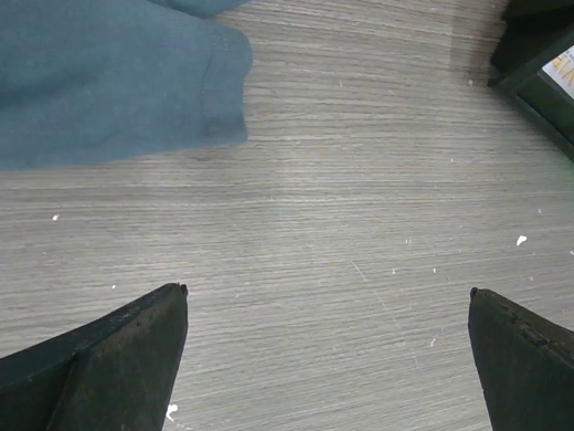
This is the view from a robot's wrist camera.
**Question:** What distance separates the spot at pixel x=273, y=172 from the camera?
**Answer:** About 11.0 in.

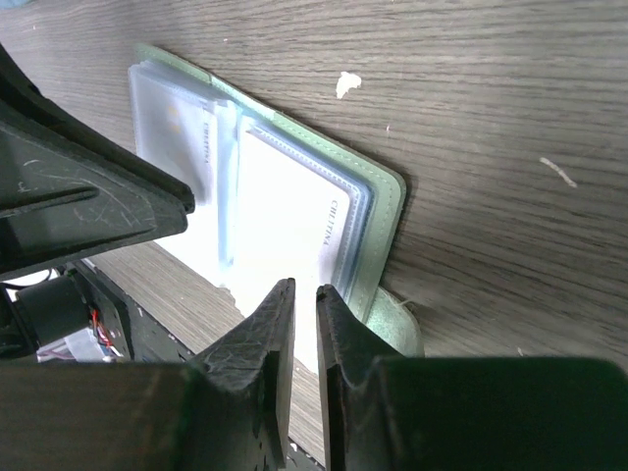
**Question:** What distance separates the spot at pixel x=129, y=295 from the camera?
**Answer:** About 14.8 in.

